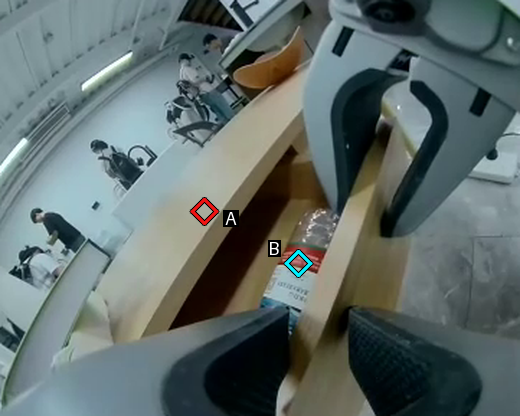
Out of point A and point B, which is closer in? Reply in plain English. Of point A and point B, the camera is closer to point B.
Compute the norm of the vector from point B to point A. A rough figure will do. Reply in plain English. The direct distance between point B and point A works out to 109 mm.
